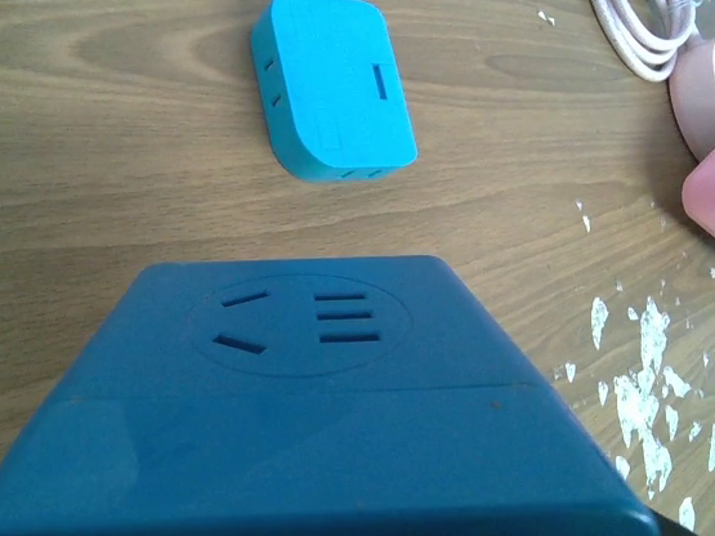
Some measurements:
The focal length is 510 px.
**Question:** Which lateral side of the fingertips, as seen in the photo, is the small teal block seen at [338, 121] on?
**Answer:** Right

**Question:** If the small teal block seen at [338, 121] had to go to where the socket seen at [326, 407] is, what would the move be in the camera's left/right, up/down and forward/back directions?
**Answer:** Left by 1.0 cm, down by 5.9 cm, back by 11.8 cm

